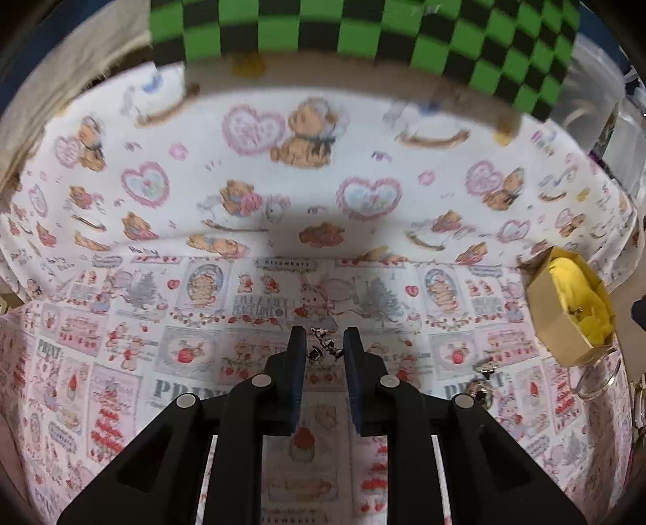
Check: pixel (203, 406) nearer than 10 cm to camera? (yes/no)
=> yes
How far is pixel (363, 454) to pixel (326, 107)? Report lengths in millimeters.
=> 172 mm
